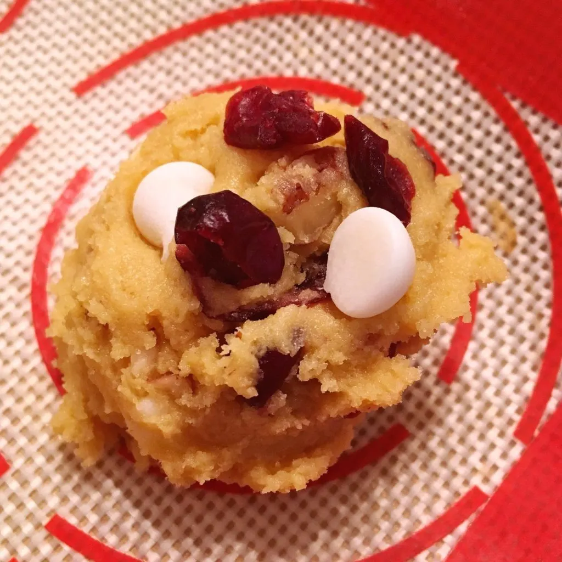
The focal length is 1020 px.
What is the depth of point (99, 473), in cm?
12.2
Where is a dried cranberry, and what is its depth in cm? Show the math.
Pixel: (275, 119)
Edges: (225, 117), (339, 123)
Size in pixels = sqrt((339 - 225)^2 + (123 - 117)^2) = 114 px
Real size ≈ 1.2 cm
Distance = focal length * real size / size in pixels = 1020 * 1.2 / 114 = 10.7 cm
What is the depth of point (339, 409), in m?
0.110
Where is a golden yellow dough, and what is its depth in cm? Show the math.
Pixel: (179, 345)
Edges: (54, 419), (455, 213)
Size in pixels = sqrt((455 - 54)^2 + (419 - 213)^2) = 451 px
Real size ≈ 4.9 cm
Distance = focal length * real size / size in pixels = 1020 * 4.9 / 451 = 11.1 cm
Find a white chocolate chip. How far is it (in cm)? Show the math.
Pixel: (369, 263)
Edges: (357, 317), (381, 209)
Size in pixels = sqrt((381 - 357)^2 + (317 - 209)^2) = 111 px
Real size ≈ 1.1 cm
Distance = focal length * real size / size in pixels = 1020 * 1.1 / 111 = 10.1 cm
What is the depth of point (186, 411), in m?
0.111
